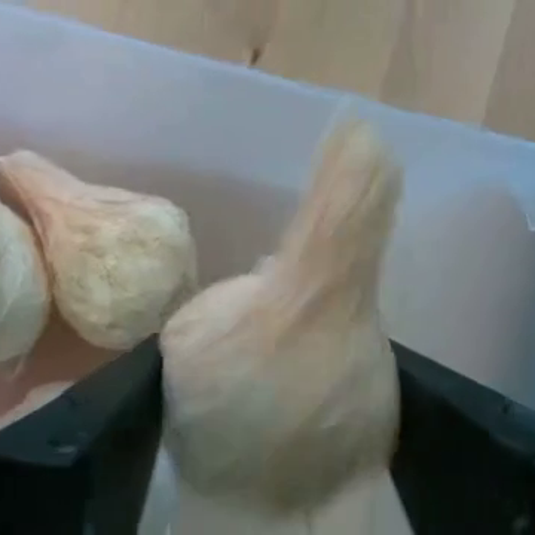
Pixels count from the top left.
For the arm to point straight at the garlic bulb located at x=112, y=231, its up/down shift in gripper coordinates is 2.6 cm up.
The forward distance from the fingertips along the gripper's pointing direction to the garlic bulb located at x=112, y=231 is 1.2 cm.
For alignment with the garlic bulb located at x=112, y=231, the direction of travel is left.
